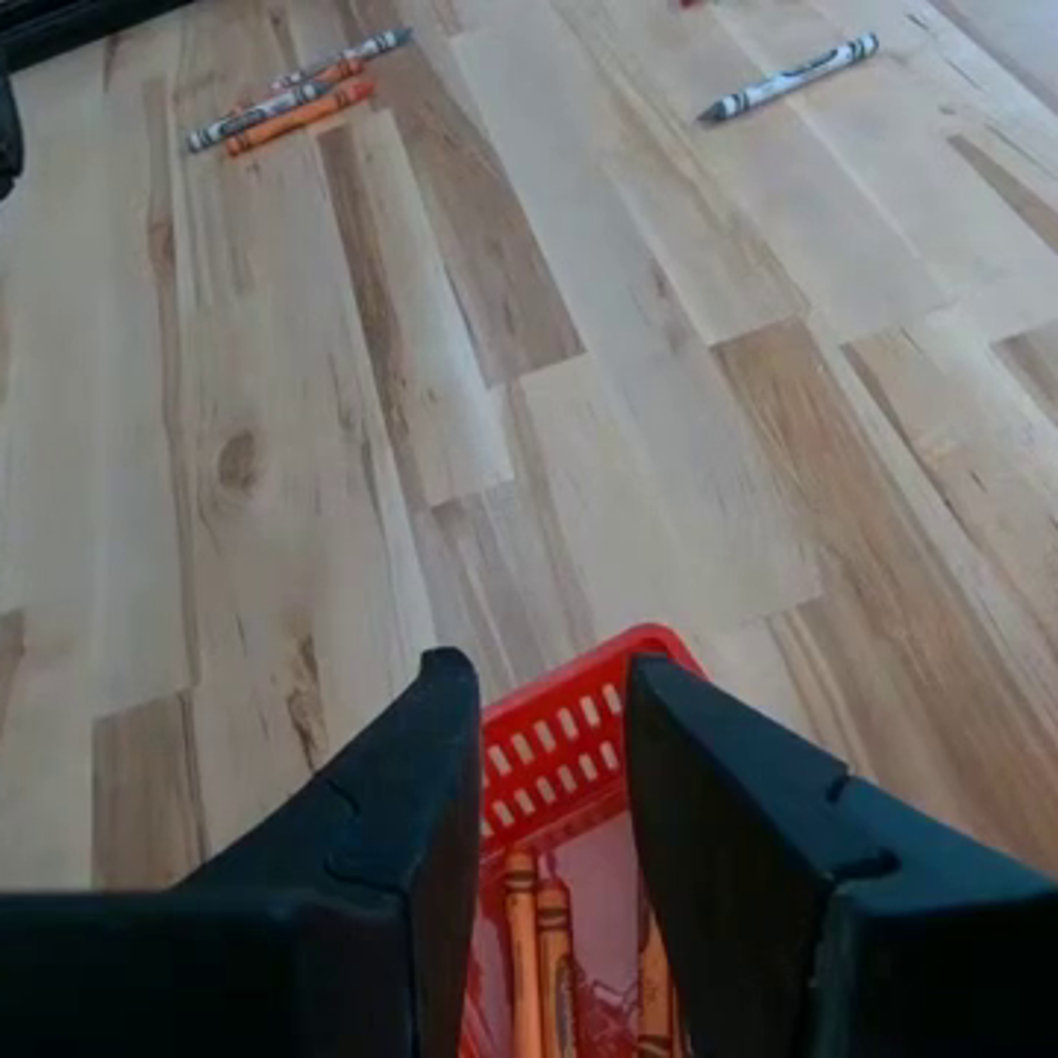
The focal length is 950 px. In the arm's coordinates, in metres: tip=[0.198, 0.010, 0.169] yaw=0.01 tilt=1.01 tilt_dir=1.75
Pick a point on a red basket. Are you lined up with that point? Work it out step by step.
Red basket: pixel (556, 721)
Going straight down, the gripper lands at: (695, 986)
Offset right in the image ≈ -0.025 m
Offset up in the image ≈ 0.058 m
Image right, in the arm's axes = (cos(yaw), sin(yaw)) = (cos(0.01), sin(0.01)) = (1.000, 0.010)
Image up, in the arm's axes = (-sin(yaw), cos(yaw)) = (-0.010, 1.000)
Move = offset right × image right + offset up × image up = -0.025 × (1.000, 0.010) + 0.058 × (-0.010, 1.000) = (-0.026, 0.058) m
Goal = tip + move = (0.198, 0.010) + (-0.026, 0.058) = (0.172, 0.068) m
Length of the move = √((-0.026)² + 0.058²) = 0.064 m
Lined up (within 0.02 m)? 0.064 ≥ 0.02, so no
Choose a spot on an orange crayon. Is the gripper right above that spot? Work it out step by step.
Orange crayon: pixel (524, 950)
Going straight down, the gripper lands at: (695, 986)
Offset right in the image ≈ -0.044 m
Offset up in the image ≈ 0.008 m
Image right, in the arm's axes = (cos(yaw), sin(yaw)) = (cos(0.01), sin(0.01)) = (1.000, 0.010)
Image up, in the arm's axes = (-sin(yaw), cos(yaw)) = (-0.010, 1.000)
Move = offset right × image right + offset up × image up = -0.044 × (1.000, 0.010) + 0.008 × (-0.010, 1.000) = (-0.044, 0.008) m
Goal = tip + move = (0.198, 0.010) + (-0.044, 0.008) = (0.154, 0.018) m
Length of the move = √((-0.044)² + 0.008²) = 0.045 m
Lined up (within 0.02 m)? 0.045 ≥ 0.02, so no
